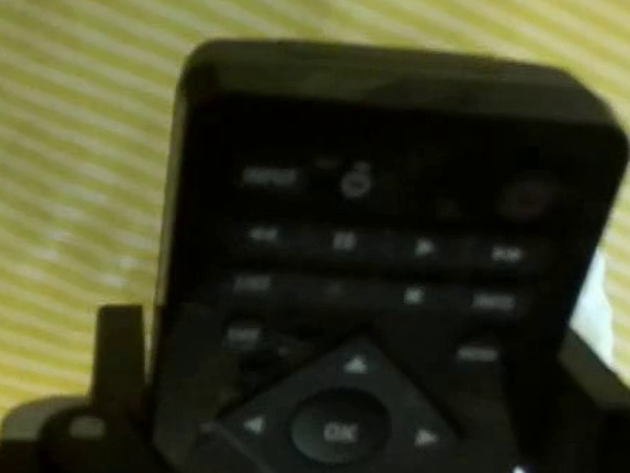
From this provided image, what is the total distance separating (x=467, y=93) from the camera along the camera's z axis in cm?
13.5

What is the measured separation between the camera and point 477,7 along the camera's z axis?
33.6cm

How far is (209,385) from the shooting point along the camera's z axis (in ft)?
0.466

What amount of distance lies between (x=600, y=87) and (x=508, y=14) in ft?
0.131

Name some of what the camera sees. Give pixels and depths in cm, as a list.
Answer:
- black remote (342,310): 14.1 cm

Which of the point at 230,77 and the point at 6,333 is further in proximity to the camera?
the point at 6,333

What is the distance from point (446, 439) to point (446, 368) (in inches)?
0.46

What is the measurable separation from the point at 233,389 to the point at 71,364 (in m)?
0.225

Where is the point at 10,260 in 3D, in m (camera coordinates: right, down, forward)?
(-0.101, 0.008, 0.335)

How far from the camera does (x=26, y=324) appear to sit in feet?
1.129

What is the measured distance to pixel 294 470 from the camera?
149 millimetres

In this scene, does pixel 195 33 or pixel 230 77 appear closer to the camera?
pixel 230 77

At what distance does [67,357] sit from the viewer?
0.353m

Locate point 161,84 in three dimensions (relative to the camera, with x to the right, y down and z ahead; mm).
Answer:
(-49, -48, 325)

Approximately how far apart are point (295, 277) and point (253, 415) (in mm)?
22

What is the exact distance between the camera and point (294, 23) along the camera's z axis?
1.069ft

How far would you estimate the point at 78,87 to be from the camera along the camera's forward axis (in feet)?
1.049
